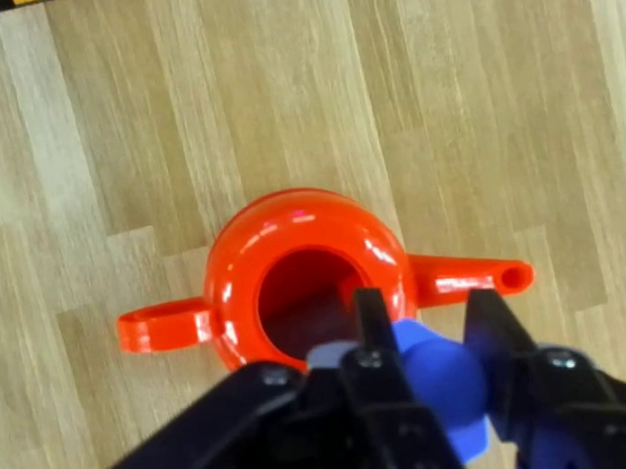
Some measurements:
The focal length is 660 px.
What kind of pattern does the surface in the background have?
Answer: Wood grain in plank-like strips
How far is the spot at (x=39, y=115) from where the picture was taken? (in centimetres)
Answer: 36.9 cm
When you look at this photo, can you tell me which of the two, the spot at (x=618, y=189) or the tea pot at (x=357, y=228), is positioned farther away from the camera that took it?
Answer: the spot at (x=618, y=189)
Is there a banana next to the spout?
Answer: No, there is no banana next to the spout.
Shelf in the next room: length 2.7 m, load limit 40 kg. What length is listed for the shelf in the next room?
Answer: The shelf's listed length is 2.7 m.
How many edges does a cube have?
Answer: Twelve edges
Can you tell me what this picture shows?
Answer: A shiny orange-red teapot without a lid on it sits on a wooden surface, with a black gripper and a blue object in front of it.
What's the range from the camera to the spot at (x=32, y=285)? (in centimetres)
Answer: 37.3 cm
